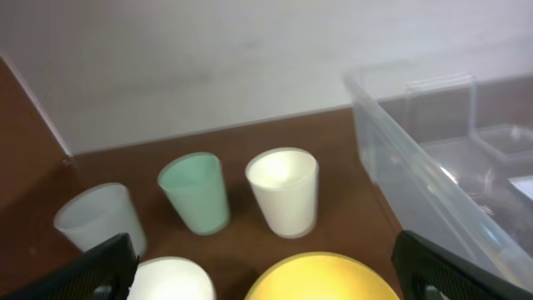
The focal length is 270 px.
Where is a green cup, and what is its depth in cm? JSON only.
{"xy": [189, 179], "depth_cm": 36.9}
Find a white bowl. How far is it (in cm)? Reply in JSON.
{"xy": [171, 278], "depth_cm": 25.9}
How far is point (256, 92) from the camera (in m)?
0.604
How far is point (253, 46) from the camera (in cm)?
55.7
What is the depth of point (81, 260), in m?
0.072
